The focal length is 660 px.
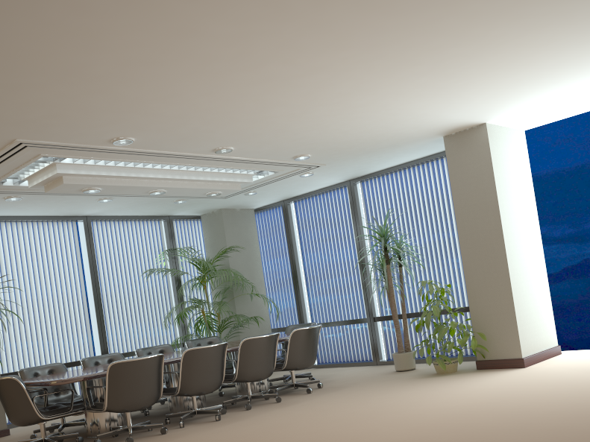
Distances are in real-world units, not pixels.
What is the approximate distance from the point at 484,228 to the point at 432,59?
318 cm

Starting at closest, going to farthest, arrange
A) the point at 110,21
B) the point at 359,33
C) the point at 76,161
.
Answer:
the point at 110,21, the point at 359,33, the point at 76,161

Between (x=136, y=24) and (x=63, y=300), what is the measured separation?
6.76 metres

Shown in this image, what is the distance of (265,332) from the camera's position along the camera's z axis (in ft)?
39.0

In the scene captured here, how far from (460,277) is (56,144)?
5.93 metres

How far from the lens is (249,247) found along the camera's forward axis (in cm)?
1204

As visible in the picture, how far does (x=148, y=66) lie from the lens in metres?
4.95

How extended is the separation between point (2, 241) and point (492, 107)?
698 cm

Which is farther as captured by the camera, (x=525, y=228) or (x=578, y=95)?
(x=525, y=228)

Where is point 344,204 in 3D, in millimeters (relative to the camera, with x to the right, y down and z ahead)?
(822, -265, 11123)

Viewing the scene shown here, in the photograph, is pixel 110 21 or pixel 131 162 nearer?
pixel 110 21

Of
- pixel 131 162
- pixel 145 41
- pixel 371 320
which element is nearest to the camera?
pixel 145 41

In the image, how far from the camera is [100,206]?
9.86 meters

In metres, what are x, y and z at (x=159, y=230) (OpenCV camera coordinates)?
(-2.41, 0.17, 11.64)

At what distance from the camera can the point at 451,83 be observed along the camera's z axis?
21.4ft

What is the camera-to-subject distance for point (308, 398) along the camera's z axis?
7878mm

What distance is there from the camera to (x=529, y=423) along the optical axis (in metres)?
4.94

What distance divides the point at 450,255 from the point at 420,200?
0.96 metres

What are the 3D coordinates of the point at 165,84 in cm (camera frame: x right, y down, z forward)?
(-103, -108, 536)

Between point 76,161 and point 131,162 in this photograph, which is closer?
point 76,161

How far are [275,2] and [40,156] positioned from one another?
3.58 m

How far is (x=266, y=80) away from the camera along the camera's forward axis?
18.4 ft

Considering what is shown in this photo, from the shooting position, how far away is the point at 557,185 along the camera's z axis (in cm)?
3263
